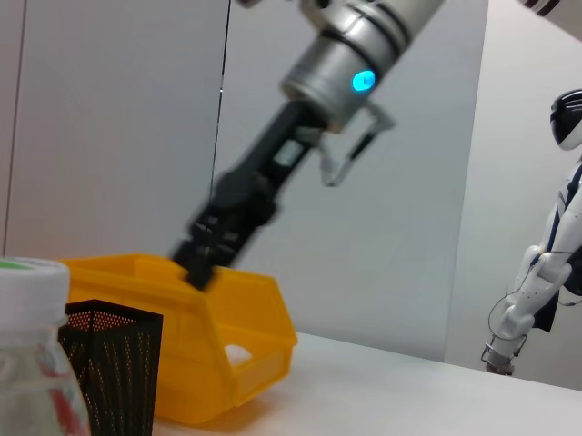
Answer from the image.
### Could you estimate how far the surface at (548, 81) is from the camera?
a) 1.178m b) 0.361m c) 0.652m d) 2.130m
d

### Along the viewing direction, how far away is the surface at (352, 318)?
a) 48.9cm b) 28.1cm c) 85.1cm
c

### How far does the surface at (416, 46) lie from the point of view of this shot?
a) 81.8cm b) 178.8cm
a

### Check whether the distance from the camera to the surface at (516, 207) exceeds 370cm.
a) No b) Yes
a

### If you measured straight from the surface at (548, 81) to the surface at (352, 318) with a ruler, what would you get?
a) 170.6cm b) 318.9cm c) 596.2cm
a

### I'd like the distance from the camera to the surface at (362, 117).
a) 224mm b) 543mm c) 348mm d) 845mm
d

